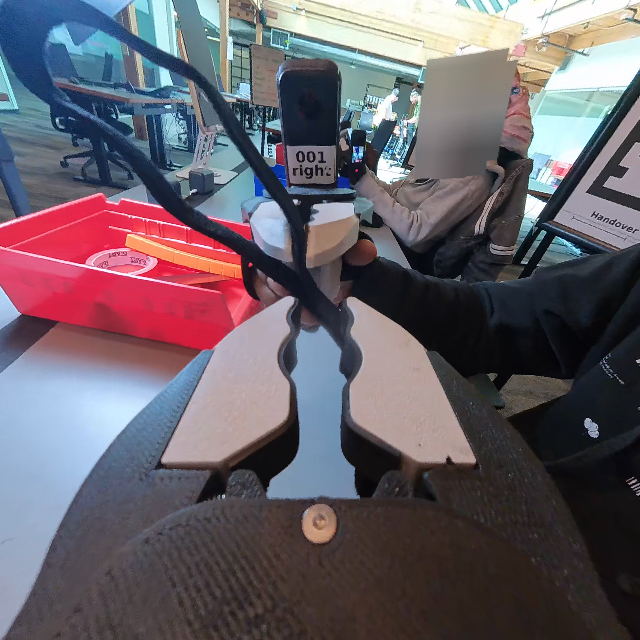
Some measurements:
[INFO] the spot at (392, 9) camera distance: 4.976 meters
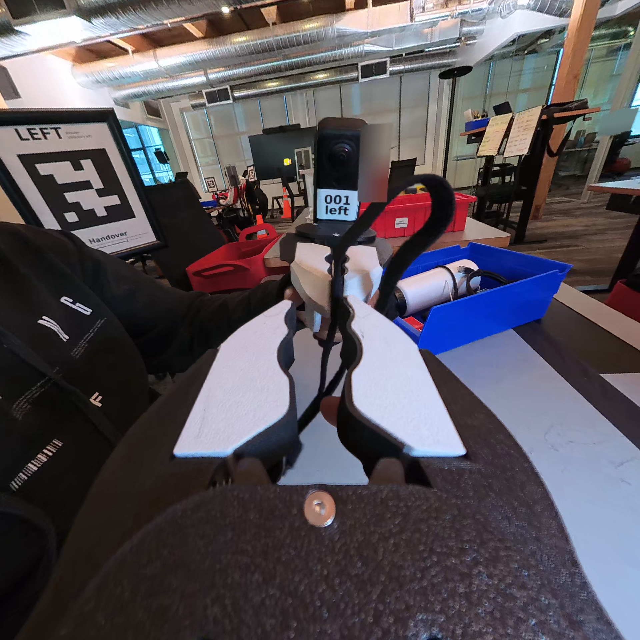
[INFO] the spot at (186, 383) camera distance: 0.081 meters
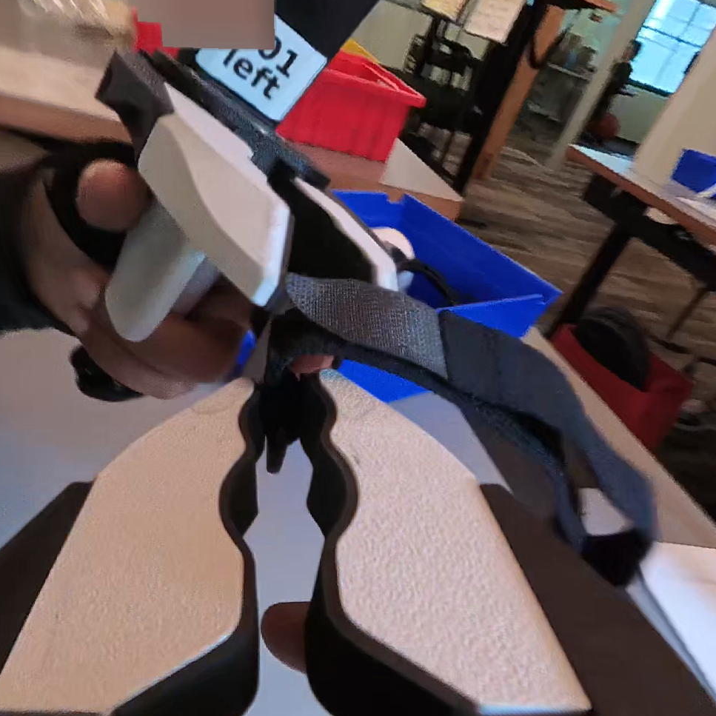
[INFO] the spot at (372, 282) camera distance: 0.143 meters
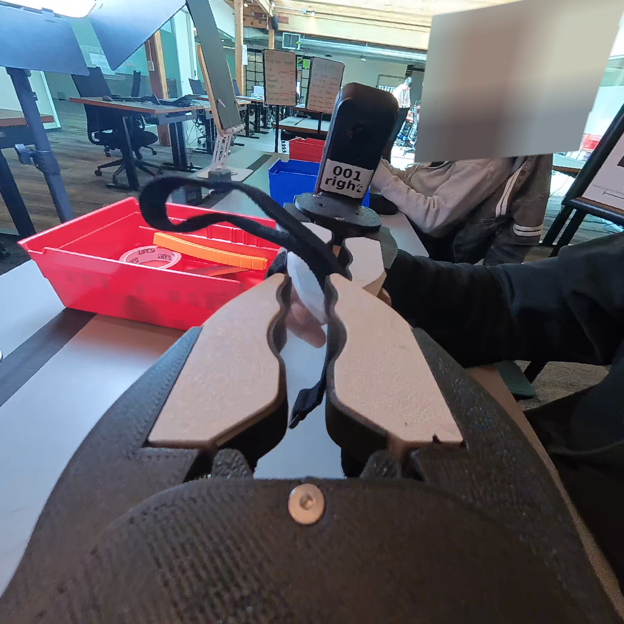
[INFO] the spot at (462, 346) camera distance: 0.390 meters
